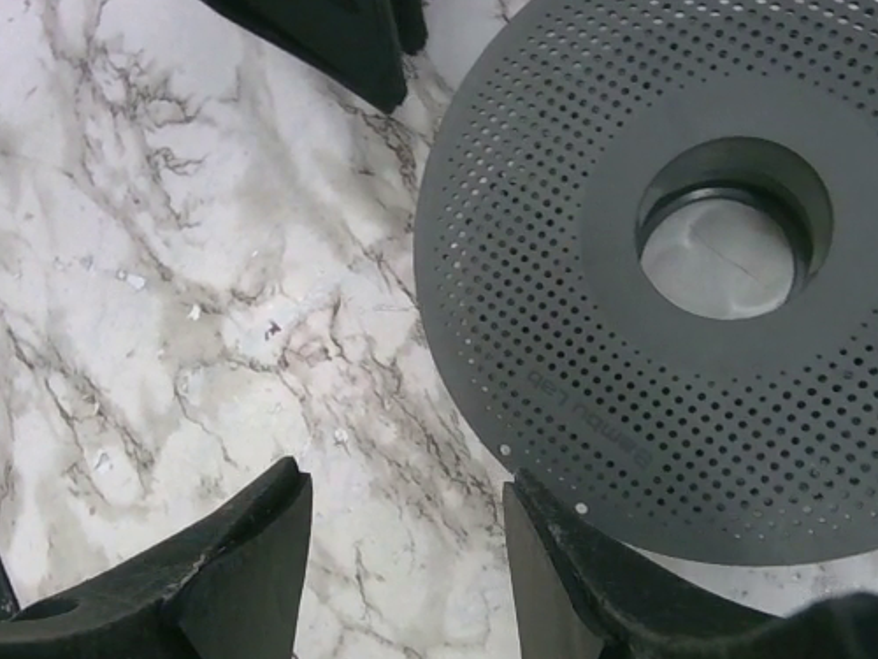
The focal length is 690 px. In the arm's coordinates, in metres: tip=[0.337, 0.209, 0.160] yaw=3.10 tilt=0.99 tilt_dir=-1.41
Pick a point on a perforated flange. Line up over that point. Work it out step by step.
Perforated flange: pixel (813, 431)
Where the gripper would land: (524, 467)
Offset right in the image ≈ 0.096 m
Offset up in the image ≈ 0.011 m
Image right, in the arm's axes = (cos(yaw), sin(yaw)) = (cos(3.10), sin(3.10)) = (-0.999, 0.042)
Image up, in the arm's axes = (-sin(yaw), cos(yaw)) = (-0.042, -0.999)
Move = offset right * image right + offset up * image up = 0.096 * (-0.999, 0.042) + 0.011 * (-0.042, -0.999) = (-0.096, -0.007) m
Target = tip + move = (0.337, 0.209) + (-0.096, -0.007) = (0.241, 0.202) m
Length of the move = sqrt((-0.096)^2 + (-0.007)^2) = 0.096 m
Lined up to begin with (within 0.02 m)? 0.096 >= 0.02, so no
